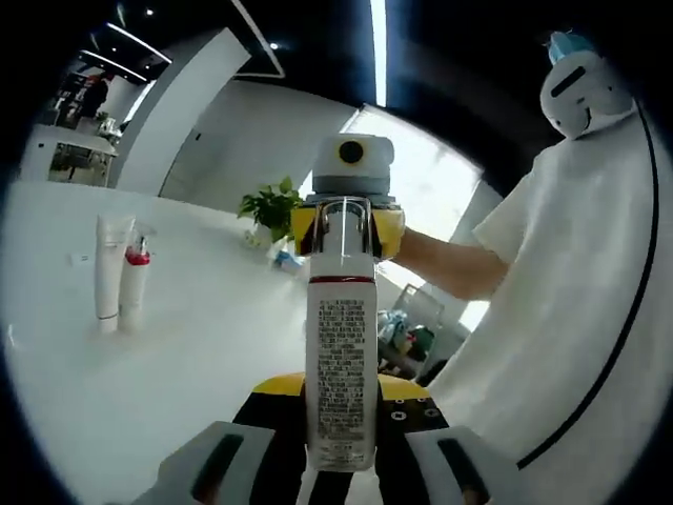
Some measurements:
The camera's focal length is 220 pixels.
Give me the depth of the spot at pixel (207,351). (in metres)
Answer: 0.318 metres
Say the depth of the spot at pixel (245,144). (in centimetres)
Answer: 227.4 centimetres
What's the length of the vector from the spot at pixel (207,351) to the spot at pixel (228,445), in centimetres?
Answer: 35.0 centimetres
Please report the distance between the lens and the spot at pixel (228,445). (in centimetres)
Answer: 4.5 centimetres
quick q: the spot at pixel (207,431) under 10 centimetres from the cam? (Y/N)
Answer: Y
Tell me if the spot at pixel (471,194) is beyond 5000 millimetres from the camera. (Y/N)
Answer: N
